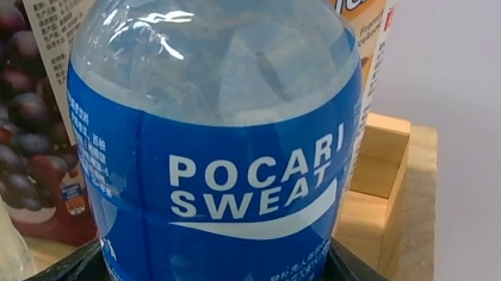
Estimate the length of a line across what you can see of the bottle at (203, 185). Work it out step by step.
Real span ~ 5.3 cm
Endpoints: (88, 185), (344, 185)
Apparent span = 344 - 88 = 256 px
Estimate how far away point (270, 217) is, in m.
0.089
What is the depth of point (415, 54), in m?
0.341
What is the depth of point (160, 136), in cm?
7.8
